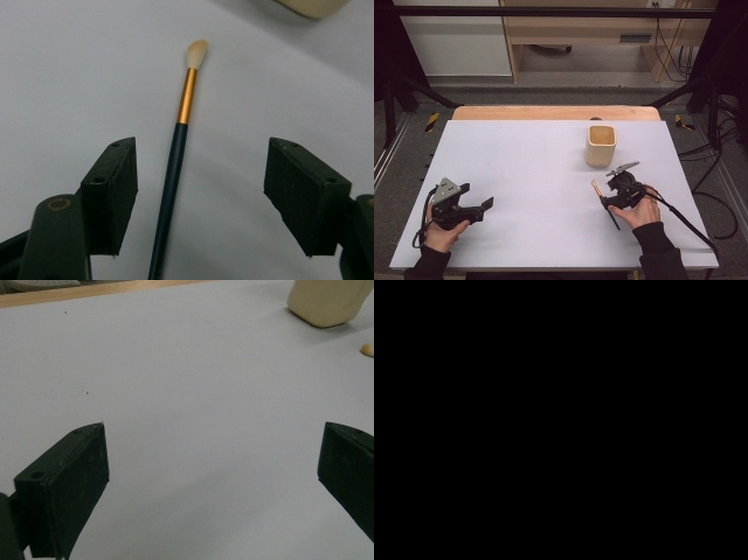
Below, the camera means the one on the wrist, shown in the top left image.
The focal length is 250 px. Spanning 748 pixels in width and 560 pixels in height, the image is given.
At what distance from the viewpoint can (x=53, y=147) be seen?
142 millimetres

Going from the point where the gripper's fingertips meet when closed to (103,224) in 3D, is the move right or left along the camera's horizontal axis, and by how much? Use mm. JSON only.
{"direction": "left", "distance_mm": 28}

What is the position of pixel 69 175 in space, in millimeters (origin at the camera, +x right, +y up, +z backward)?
(-65, -20, -139)

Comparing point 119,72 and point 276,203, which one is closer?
point 276,203

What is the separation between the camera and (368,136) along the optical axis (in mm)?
152

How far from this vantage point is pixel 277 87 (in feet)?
0.51

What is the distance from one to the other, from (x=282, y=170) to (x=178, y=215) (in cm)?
6.8

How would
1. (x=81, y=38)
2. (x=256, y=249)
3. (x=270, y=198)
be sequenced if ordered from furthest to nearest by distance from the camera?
1. (x=81, y=38)
2. (x=256, y=249)
3. (x=270, y=198)

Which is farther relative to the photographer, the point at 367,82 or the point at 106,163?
the point at 367,82

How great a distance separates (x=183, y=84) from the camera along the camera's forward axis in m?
0.15

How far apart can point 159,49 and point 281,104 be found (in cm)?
8.2

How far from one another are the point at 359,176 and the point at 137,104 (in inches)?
5.29

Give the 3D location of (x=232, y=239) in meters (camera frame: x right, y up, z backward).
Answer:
(0.024, -0.053, -0.136)

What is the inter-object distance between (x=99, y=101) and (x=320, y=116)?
0.13 m

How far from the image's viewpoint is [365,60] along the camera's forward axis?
0.536ft

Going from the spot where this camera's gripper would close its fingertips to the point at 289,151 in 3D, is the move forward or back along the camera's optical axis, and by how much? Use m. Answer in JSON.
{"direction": "back", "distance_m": 0.023}

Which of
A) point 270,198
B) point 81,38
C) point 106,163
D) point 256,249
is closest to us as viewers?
point 106,163

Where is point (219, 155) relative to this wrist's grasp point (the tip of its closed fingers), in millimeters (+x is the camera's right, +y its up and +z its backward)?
(13, -3, -33)

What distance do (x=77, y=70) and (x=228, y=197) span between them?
0.384ft

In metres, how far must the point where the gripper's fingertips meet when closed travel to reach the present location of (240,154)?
0.04

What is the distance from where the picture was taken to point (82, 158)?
142mm

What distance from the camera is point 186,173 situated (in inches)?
5.61

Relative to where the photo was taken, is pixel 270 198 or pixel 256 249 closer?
pixel 270 198

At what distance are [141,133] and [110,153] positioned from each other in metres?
0.06

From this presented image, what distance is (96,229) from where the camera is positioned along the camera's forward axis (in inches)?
2.68

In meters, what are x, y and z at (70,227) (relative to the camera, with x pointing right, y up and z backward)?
(-0.026, -0.020, -0.056)

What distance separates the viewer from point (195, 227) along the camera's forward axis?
13.6 centimetres
